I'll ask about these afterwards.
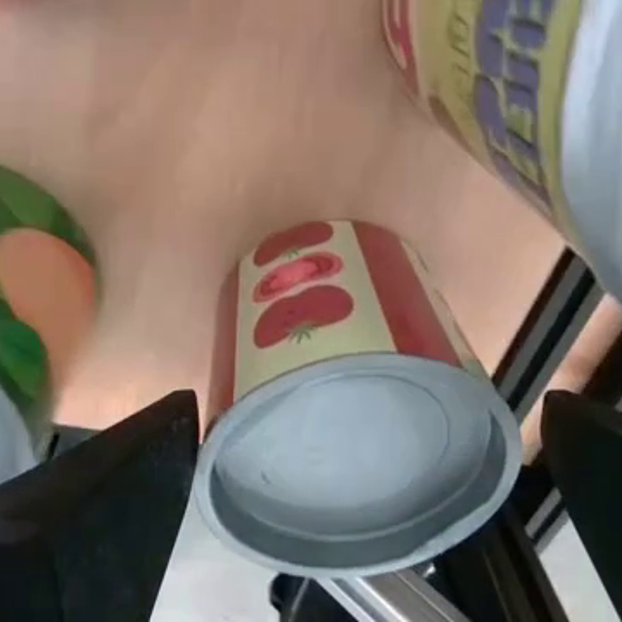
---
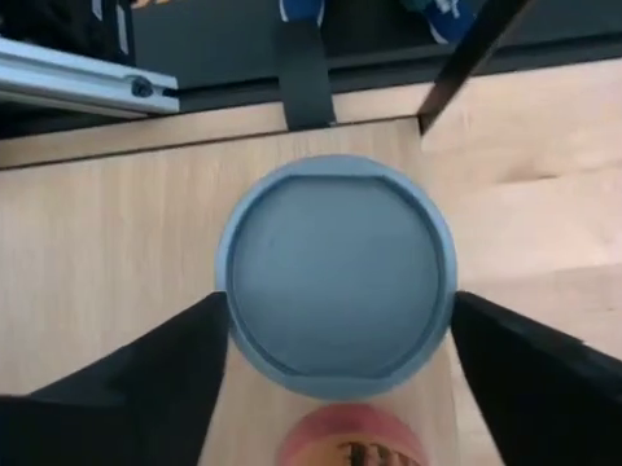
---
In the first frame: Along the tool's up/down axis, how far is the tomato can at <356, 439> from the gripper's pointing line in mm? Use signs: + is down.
+7

